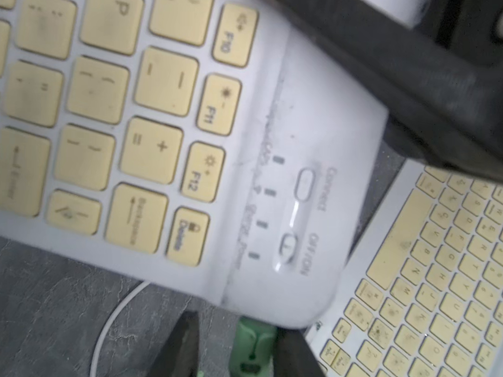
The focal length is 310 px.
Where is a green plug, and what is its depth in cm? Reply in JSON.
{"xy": [250, 365], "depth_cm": 8.4}
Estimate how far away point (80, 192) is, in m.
0.082
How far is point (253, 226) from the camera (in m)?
0.079
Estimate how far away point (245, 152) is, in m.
0.078
